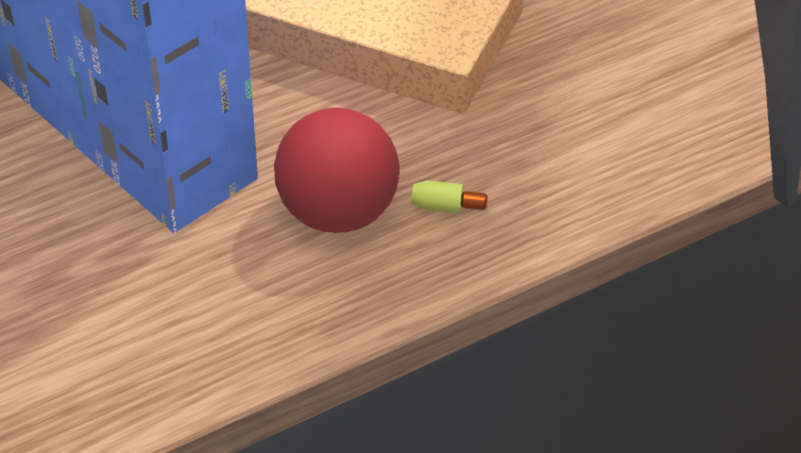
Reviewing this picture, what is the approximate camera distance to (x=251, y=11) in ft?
2.92

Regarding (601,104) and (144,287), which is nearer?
(144,287)

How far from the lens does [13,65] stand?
864mm

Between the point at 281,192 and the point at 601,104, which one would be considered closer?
the point at 281,192

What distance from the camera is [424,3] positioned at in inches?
35.36

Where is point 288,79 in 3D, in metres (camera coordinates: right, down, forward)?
(-0.065, -0.085, 0.899)

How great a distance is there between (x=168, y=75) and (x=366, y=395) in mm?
1185

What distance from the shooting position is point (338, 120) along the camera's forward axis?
30.96 inches

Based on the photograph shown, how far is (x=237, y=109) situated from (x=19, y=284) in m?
0.14

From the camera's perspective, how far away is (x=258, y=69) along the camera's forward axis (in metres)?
0.90

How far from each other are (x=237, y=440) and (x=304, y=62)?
0.815 feet

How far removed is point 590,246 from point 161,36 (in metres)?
0.25

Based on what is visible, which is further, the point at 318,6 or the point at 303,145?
the point at 318,6

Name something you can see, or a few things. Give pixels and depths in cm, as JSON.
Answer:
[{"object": "ball", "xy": [336, 170], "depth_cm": 77.5}]

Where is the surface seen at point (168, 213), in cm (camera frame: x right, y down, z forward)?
(-12.1, -0.7, 81.0)

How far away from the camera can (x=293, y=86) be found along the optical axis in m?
0.90

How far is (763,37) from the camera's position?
2.175ft

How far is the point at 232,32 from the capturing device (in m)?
0.76
